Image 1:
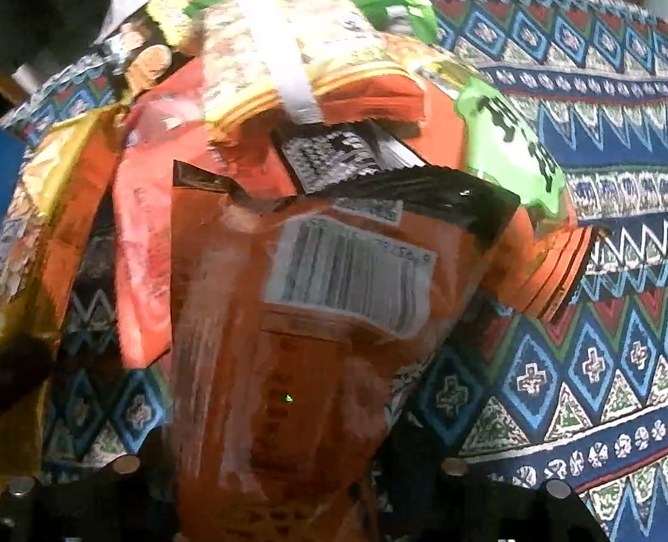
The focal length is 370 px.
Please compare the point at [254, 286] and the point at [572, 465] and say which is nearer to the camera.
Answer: the point at [254, 286]
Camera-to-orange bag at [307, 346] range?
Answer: roughly 7.6 cm
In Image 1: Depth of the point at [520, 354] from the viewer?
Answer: roughly 14.3 cm
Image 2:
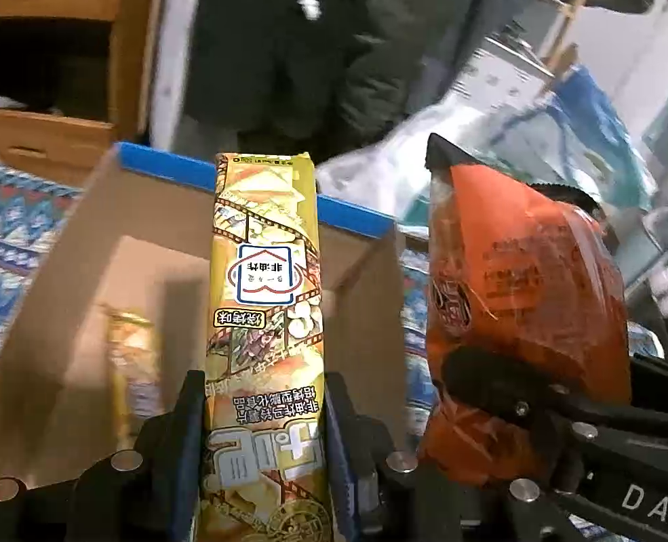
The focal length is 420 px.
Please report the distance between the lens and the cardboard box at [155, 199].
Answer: roughly 31.1 cm
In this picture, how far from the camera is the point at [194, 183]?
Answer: roughly 29.6 cm
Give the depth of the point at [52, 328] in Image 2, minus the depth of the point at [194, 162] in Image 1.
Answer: 7.9 cm
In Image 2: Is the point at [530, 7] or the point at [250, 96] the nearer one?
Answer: the point at [250, 96]
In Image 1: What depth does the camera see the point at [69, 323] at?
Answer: roughly 16.0 cm
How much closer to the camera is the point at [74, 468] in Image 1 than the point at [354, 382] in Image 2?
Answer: 16.7 cm
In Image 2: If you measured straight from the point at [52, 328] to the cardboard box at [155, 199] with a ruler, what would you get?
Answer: roughly 13.6 cm
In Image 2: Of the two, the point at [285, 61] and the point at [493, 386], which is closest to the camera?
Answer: the point at [493, 386]
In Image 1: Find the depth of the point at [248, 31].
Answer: roughly 9.9 cm
